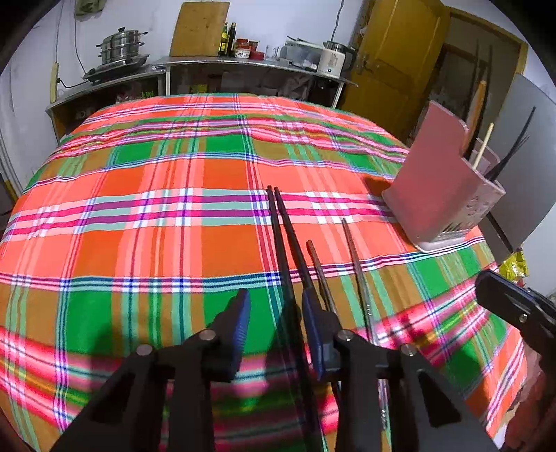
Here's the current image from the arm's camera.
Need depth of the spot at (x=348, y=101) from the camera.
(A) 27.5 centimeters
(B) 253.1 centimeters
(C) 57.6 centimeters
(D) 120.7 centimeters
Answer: D
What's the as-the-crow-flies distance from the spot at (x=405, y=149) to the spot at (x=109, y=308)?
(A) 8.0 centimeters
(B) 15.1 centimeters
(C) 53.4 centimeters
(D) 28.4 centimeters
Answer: C
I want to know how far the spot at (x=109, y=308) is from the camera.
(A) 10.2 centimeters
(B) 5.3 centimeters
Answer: A
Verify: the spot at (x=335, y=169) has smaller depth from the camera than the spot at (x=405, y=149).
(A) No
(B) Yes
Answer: B
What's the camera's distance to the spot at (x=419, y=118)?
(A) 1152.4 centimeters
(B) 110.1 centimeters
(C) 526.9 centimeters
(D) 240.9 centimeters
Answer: D
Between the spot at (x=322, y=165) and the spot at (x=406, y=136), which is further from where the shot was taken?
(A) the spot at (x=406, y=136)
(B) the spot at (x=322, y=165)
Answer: A
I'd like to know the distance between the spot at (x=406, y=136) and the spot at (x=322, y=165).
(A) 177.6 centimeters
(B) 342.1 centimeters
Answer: B
